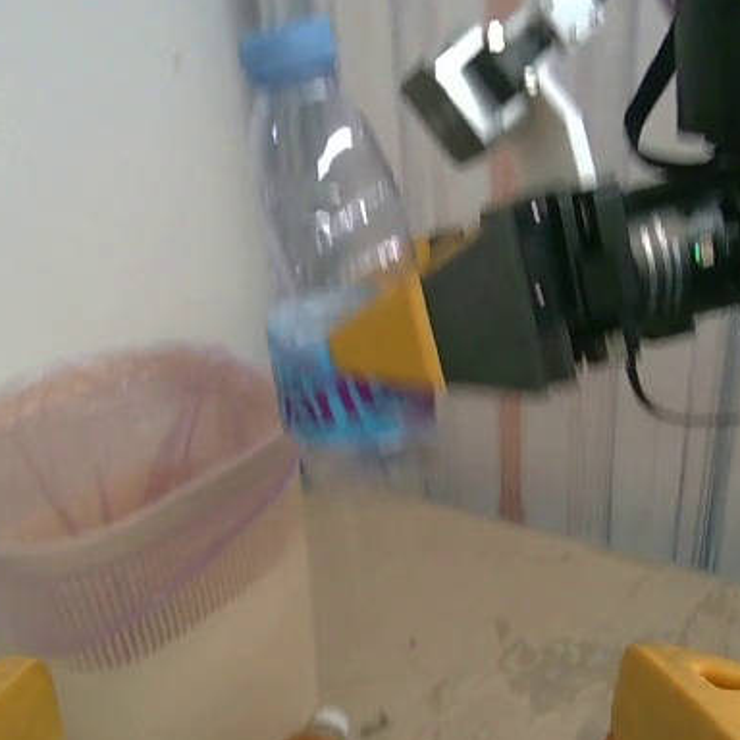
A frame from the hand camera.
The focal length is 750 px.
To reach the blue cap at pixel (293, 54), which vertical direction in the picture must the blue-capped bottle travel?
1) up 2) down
1) up
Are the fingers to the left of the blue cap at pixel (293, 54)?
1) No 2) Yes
1) No
